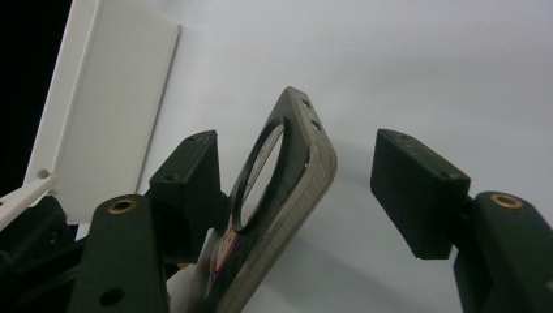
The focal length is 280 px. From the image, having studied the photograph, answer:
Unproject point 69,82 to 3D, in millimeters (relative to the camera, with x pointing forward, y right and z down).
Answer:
(349, -256, -91)

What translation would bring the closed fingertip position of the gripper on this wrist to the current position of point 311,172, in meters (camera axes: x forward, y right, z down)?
(-0.034, 0.001, -0.002)

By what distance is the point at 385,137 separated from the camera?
3.85 inches

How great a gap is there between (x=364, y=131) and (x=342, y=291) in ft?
0.344

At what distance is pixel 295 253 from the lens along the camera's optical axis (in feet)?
0.678

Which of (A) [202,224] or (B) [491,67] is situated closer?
(A) [202,224]

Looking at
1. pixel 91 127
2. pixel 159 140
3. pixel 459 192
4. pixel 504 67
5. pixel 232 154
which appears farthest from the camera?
pixel 159 140

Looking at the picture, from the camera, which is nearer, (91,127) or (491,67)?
(491,67)

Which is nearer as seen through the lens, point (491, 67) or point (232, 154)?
point (491, 67)

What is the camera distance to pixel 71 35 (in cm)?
34.3

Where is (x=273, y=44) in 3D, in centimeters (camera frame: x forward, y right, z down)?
(25.7, -0.3, -10.1)

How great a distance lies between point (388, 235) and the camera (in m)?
0.169

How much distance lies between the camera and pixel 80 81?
0.284 metres

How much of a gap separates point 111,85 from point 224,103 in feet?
0.435

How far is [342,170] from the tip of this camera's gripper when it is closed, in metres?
0.090

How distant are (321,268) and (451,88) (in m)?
0.138

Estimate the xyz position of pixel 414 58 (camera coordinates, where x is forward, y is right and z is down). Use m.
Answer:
(0.177, 0.086, -0.062)

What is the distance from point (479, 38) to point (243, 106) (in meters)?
0.183

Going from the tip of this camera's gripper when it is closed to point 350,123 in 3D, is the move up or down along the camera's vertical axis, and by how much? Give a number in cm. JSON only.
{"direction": "up", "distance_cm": 2.9}

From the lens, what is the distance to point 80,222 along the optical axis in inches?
12.34

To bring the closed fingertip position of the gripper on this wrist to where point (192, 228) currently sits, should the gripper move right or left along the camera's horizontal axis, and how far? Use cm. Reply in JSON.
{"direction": "left", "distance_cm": 3.2}

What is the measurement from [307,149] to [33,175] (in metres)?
0.405

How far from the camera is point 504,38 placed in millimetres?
149

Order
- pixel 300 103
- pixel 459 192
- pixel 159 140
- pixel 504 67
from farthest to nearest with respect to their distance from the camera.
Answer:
pixel 159 140 > pixel 504 67 > pixel 300 103 > pixel 459 192

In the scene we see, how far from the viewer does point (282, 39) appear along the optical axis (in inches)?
9.87

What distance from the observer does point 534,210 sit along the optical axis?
0.220ft

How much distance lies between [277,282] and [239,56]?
0.693ft
